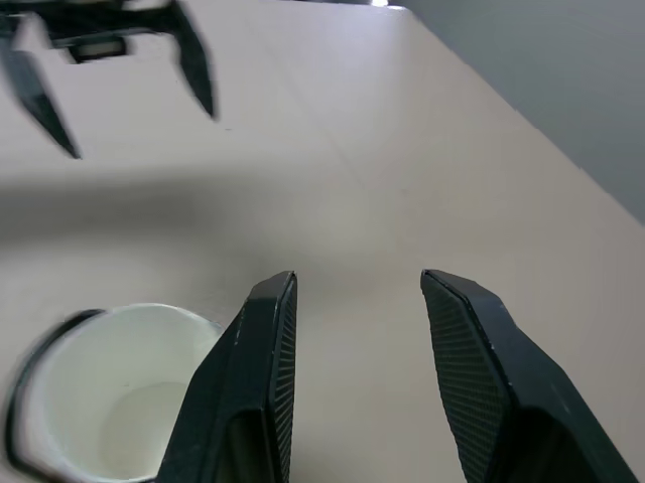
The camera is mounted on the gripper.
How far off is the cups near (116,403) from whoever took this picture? 251mm
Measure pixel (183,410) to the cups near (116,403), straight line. 231mm
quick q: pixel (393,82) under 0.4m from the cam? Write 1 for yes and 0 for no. 0
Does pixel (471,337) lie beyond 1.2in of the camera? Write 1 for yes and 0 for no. 1
